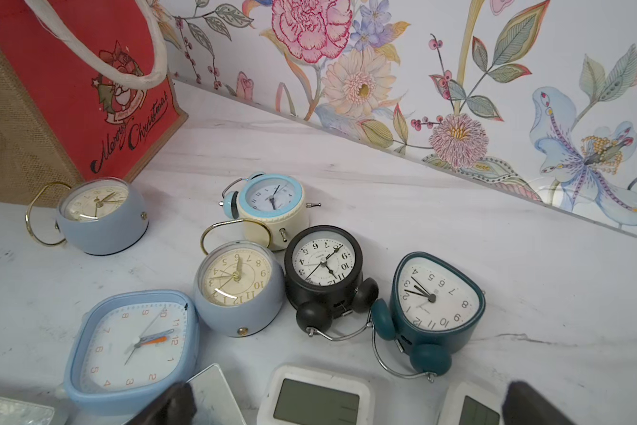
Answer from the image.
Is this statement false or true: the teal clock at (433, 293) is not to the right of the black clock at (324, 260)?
False.

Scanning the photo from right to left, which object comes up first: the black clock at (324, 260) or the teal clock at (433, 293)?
The teal clock.

